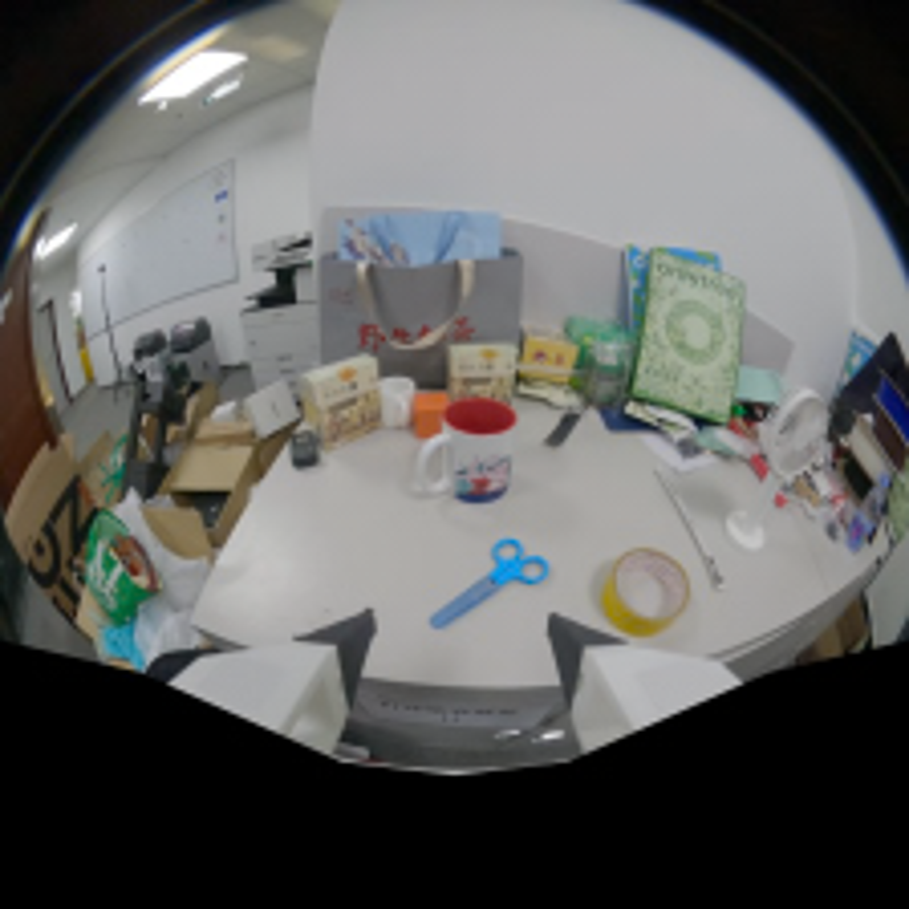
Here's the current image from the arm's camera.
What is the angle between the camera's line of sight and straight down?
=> Roughly 53°.
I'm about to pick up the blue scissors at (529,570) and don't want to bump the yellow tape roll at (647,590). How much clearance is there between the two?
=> Roughly 2 inches.
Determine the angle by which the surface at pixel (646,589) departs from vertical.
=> Roughly 90°.
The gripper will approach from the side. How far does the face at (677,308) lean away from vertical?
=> Roughly 24°.
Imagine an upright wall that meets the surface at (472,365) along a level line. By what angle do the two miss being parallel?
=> Roughly 1°.
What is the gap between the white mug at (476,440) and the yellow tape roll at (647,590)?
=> Roughly 6 inches.
